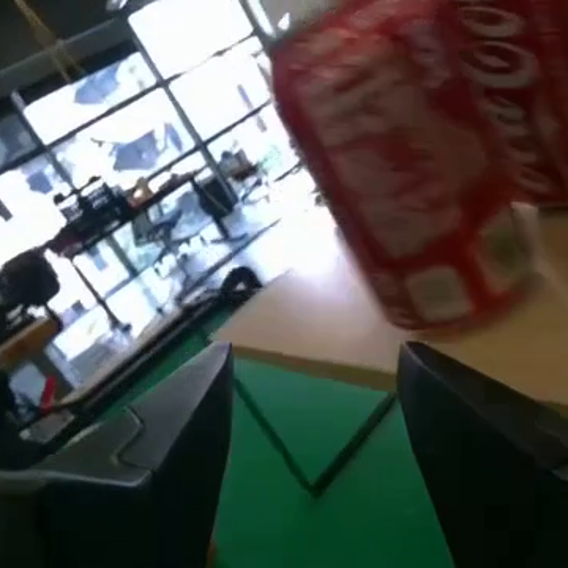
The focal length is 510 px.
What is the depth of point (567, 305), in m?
0.18
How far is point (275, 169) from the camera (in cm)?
406.6
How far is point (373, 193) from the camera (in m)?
0.18
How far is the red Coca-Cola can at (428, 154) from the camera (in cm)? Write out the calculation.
Physical size ≈ 6.4 cm
Opposite edges: (323, 195), (493, 130)
Size in the image = √((493 − 323)² + (195 − 130)²) = 182 px
Depth = focal length × physical size / size in the image = 510 × 6.4 / 182 = 17.9 cm
